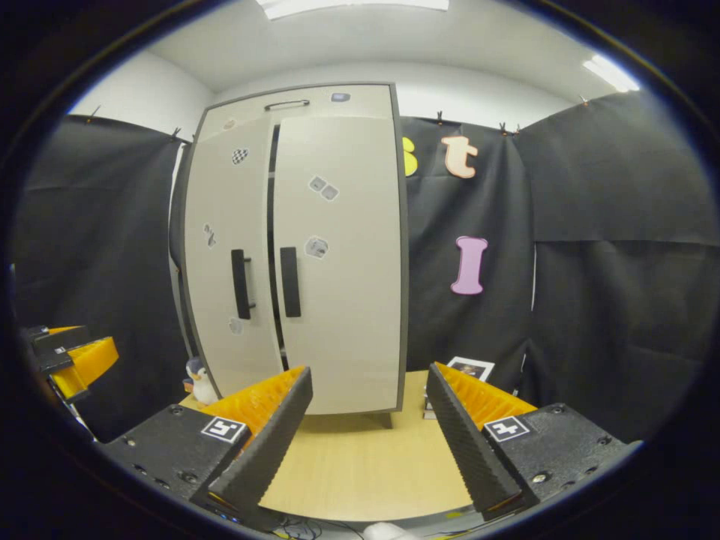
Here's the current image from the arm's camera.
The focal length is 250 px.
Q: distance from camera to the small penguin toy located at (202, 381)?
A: 0.580 metres.
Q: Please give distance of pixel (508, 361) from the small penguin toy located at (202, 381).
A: 1.404 metres.
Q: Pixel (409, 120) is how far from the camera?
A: 1.027 metres.
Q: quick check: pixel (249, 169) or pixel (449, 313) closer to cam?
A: Pixel (249, 169).
